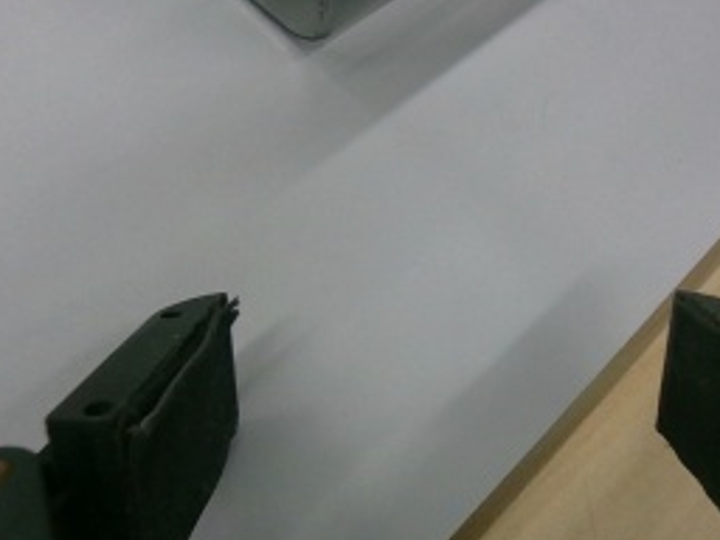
Q: In three-dimensional space, how far apart are pixel [637, 125] and pixel [524, 226]? Roughly is fine.
A: about 4cm
Q: what is distance of pixel [184, 437] to the camera
Roughly is fine.
A: about 7cm
Q: What's the camera depth reading for pixel [614, 468]? Roughly is fine.
A: about 12cm
Q: Estimate depth: pixel [637, 125]. Roughly is fine.
A: about 14cm
Q: I want to know how far pixel [524, 226] is from the camera. Roughly is fine.
A: about 13cm
